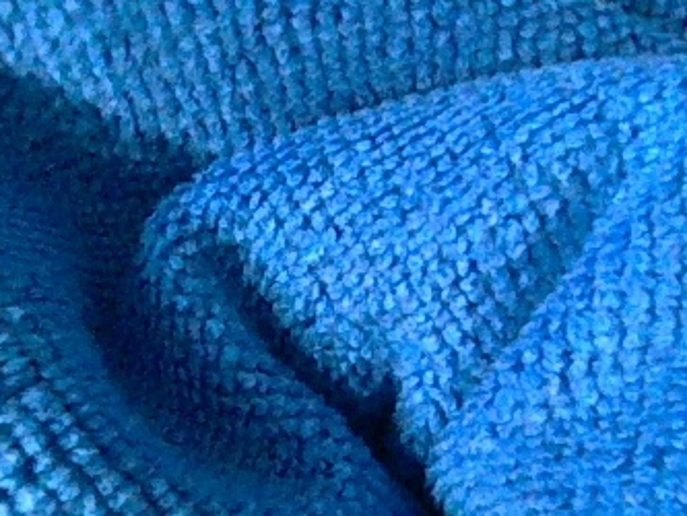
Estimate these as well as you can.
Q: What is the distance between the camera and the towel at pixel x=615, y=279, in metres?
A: 0.059
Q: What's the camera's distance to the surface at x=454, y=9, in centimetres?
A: 7.0
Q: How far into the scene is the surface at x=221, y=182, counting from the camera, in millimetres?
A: 71
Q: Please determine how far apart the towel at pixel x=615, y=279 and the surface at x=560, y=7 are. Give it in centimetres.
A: 2.6
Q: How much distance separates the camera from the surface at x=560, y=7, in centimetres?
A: 7.1
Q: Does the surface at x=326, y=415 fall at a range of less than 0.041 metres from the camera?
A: no
